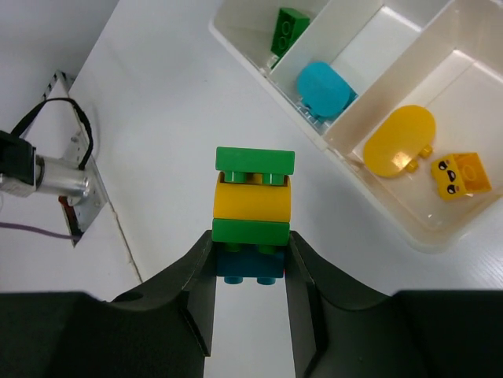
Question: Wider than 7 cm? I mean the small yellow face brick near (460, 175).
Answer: no

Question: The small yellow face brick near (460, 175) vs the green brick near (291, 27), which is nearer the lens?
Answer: the small yellow face brick

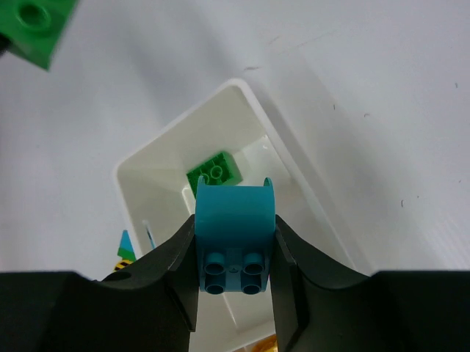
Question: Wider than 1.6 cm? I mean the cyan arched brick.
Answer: yes

